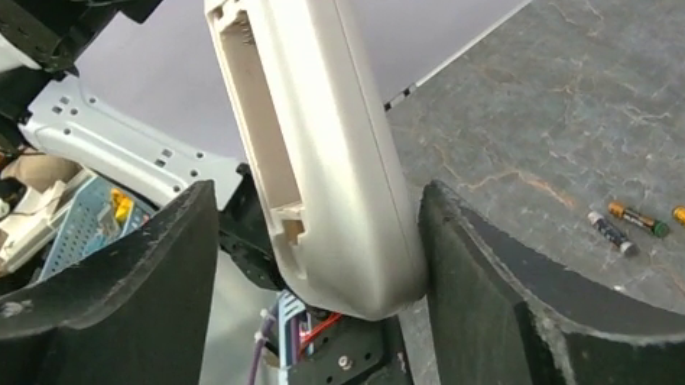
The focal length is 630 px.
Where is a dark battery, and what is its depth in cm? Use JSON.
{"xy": [614, 235], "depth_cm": 41.7}
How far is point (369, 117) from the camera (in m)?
0.130
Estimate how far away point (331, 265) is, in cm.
13.7
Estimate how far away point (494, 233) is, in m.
0.107
